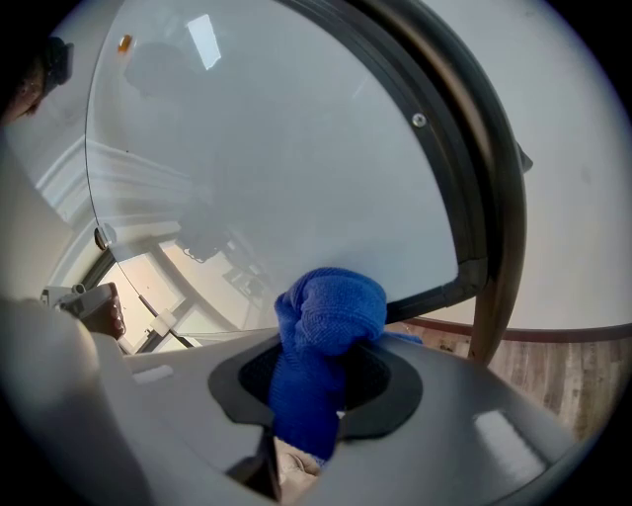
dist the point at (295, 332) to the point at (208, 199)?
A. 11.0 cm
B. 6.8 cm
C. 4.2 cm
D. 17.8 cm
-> A.
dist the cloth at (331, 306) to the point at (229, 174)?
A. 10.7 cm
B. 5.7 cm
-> A.
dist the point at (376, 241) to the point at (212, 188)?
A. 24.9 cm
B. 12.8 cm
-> B.
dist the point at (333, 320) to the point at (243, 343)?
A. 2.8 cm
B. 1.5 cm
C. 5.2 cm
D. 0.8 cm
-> C.
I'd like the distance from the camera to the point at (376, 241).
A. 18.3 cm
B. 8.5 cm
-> B.
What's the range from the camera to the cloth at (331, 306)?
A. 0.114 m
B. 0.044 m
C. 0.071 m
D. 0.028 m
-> C.
